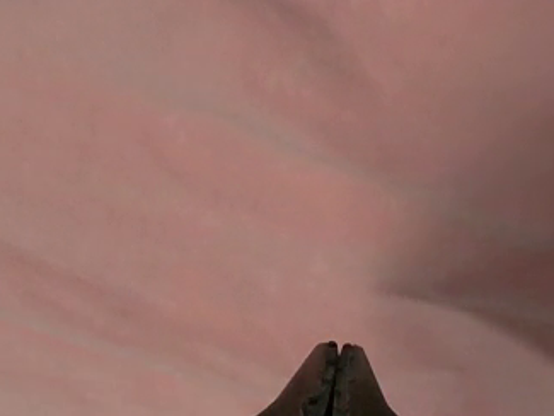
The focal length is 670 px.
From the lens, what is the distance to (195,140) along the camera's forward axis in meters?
0.163

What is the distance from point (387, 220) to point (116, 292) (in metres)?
0.076

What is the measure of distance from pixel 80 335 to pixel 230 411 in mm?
47

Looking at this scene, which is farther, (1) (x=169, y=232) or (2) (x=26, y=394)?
(2) (x=26, y=394)

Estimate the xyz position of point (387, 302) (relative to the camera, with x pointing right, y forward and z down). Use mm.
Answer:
(29, 170, 25)

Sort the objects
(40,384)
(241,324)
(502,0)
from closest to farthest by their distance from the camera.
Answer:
(502,0)
(241,324)
(40,384)

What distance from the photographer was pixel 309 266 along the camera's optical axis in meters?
0.170

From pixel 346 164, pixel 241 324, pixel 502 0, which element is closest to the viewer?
pixel 502 0

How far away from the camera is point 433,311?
6.65 inches

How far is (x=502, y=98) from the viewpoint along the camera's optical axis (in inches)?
5.68

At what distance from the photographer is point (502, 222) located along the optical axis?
0.511 feet

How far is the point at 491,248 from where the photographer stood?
15.9 cm

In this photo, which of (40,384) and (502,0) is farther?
(40,384)

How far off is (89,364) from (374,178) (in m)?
0.100

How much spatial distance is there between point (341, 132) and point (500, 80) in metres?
0.037

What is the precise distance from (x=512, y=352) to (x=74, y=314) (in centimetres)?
12.0

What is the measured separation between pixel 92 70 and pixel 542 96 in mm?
100

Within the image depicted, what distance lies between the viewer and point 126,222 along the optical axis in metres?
0.175

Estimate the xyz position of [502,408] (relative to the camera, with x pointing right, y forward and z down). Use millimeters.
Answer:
(63, 177, 56)

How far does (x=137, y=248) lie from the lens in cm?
17.8

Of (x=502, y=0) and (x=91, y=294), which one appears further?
(x=91, y=294)

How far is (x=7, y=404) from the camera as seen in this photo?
8.22 inches

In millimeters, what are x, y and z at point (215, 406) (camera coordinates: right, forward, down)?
(-18, 195, 58)
